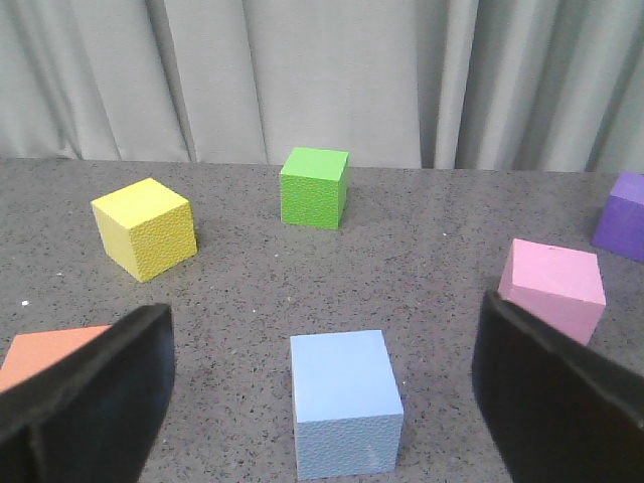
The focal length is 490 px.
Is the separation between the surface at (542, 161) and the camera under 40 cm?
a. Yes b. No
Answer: b
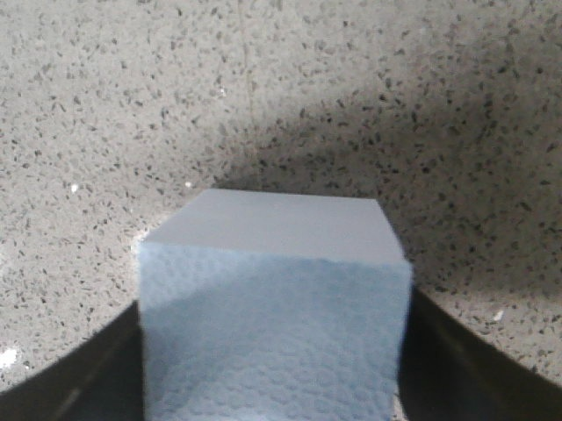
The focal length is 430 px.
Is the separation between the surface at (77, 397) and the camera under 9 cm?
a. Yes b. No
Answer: a
